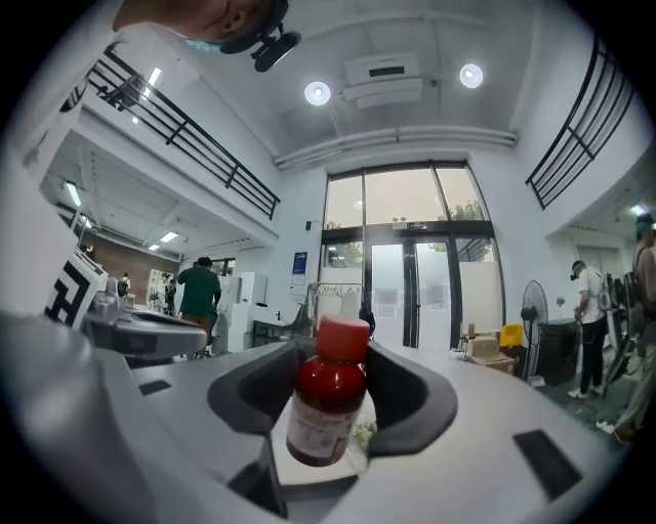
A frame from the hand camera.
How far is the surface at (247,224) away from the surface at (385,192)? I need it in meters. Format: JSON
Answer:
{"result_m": 3.009}
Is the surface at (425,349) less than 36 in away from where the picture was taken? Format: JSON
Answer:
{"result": false}
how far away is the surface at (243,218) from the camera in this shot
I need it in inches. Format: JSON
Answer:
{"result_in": 104.3}
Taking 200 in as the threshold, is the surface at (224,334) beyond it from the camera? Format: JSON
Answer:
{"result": false}
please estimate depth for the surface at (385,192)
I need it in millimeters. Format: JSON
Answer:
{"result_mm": 3176}
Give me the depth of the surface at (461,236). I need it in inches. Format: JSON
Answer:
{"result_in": 94.8}
